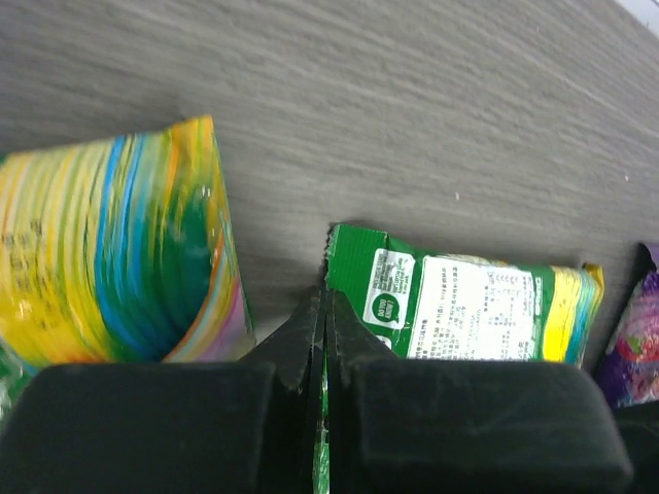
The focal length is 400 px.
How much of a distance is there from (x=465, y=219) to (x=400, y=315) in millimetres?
60

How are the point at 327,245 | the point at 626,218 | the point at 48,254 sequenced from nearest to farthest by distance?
the point at 48,254
the point at 327,245
the point at 626,218

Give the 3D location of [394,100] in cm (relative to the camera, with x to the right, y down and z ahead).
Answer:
(2.3, -5.4, 14.6)

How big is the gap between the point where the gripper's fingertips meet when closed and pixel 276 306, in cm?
1.8

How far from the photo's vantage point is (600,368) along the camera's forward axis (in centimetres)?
27.2

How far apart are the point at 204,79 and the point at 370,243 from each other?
0.07 metres

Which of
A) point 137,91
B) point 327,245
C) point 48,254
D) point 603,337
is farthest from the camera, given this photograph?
point 603,337

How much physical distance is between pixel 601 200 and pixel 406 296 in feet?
0.51

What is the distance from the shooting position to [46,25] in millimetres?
95

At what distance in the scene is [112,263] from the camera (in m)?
0.09

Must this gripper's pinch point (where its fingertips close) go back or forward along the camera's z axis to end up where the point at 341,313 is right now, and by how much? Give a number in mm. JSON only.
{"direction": "back", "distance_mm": 36}

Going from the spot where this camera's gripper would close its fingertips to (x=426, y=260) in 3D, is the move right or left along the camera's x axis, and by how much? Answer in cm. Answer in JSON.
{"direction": "right", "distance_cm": 3.8}

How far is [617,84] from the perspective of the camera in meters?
0.20

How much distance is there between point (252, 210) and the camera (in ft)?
0.43

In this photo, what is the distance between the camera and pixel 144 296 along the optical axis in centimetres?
9.9

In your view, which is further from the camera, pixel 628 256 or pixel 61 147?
pixel 628 256

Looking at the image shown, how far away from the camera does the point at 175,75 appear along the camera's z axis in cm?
11.1

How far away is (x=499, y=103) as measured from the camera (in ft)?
0.56

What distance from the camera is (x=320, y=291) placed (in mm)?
138

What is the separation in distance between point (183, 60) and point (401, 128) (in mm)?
78

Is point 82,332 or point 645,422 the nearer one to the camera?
point 82,332

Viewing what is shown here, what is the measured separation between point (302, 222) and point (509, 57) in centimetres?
11.2

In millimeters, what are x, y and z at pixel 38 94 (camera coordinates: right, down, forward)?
(-72, -38, 98)

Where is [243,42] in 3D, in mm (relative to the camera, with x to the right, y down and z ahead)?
(-25, -60, 117)

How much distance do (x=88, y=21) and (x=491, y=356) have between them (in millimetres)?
174

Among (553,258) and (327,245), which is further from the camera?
(553,258)

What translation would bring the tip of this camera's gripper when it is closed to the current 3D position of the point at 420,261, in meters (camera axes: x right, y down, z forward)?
(0.036, -0.012, 0.000)
